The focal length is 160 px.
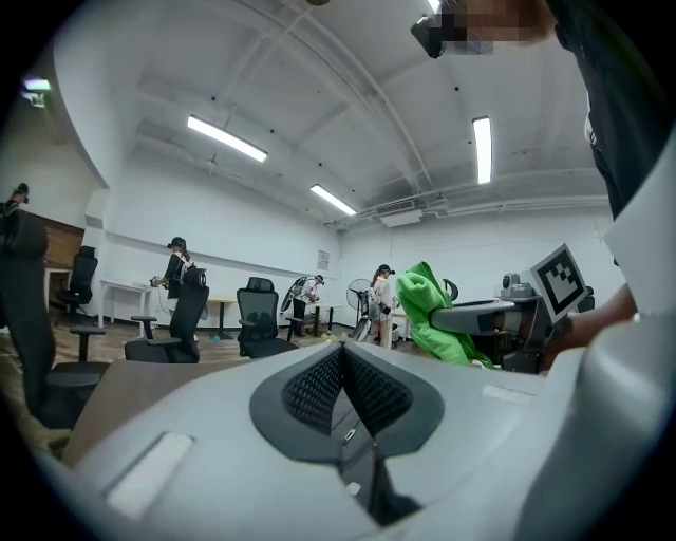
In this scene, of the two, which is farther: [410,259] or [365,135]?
[410,259]

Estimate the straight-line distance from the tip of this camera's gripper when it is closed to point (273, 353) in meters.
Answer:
1.503

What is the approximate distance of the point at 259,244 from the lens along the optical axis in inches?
127.42

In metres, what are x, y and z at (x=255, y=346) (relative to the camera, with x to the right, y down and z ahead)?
(-0.825, 0.785, 1.360)

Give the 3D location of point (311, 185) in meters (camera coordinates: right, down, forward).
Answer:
(-0.620, -1.764, 3.246)

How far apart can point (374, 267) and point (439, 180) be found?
2647 mm

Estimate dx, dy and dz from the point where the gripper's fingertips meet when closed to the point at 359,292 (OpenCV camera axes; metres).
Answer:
(0.478, 0.578, 3.670)

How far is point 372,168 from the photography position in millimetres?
2779

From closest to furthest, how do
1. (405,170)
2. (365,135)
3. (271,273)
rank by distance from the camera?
(365,135), (405,170), (271,273)

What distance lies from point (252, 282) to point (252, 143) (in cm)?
232.0

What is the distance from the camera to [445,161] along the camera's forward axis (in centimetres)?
232.0

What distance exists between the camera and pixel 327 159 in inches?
101.71

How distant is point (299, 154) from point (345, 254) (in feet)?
10.263

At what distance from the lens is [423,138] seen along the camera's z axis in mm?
2021

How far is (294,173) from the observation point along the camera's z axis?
2875 millimetres

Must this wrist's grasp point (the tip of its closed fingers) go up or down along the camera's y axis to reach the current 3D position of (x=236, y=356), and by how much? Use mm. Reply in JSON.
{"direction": "down", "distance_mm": 1193}

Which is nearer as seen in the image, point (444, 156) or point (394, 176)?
point (444, 156)

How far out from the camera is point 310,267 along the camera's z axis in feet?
13.978

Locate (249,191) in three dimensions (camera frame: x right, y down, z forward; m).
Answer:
(-1.959, -1.625, 3.041)

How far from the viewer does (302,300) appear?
3.221 metres

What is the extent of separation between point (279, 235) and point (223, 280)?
1.598 meters

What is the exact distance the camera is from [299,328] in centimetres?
331.6

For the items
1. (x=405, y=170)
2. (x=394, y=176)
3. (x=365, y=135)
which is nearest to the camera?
(x=365, y=135)

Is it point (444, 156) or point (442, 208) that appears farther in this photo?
point (442, 208)

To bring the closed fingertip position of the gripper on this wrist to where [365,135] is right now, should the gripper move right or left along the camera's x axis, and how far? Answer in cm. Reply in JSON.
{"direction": "right", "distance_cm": 41.0}

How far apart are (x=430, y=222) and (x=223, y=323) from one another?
16.394 feet

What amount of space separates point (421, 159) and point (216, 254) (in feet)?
13.854
